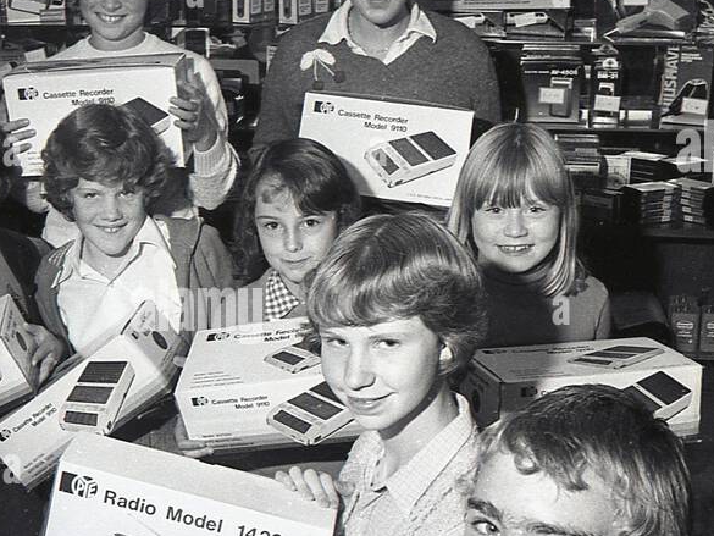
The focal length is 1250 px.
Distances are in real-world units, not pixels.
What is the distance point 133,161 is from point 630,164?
208cm

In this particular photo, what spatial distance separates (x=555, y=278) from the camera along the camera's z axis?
295cm

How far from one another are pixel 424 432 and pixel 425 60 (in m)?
1.84

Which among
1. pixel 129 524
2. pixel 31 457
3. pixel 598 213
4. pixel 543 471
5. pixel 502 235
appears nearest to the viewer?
pixel 543 471

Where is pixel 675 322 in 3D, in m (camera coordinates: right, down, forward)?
(1.06, 0.19, 4.37)

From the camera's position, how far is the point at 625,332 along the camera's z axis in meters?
3.90

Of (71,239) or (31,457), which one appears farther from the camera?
(71,239)

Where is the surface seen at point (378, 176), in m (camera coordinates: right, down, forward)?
(0.05, -0.23, 3.25)

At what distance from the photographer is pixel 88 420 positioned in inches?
91.1

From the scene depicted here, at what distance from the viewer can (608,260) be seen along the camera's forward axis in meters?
4.44

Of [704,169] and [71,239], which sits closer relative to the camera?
[71,239]

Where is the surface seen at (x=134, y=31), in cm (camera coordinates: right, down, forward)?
(-62, -66, 350)

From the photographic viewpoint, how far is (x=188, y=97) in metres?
3.25

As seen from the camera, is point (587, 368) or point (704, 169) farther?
point (704, 169)

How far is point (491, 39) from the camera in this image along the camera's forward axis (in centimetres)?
444

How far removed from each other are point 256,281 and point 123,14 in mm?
937

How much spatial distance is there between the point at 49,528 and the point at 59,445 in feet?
2.09

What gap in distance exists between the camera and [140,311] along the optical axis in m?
2.72

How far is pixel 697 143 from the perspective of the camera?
447 cm

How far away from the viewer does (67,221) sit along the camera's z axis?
334 centimetres

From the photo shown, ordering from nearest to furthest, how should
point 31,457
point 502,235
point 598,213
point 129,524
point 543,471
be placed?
point 543,471 < point 129,524 < point 31,457 < point 502,235 < point 598,213

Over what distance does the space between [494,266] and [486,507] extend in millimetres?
1508

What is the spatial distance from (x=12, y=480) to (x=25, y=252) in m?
1.01
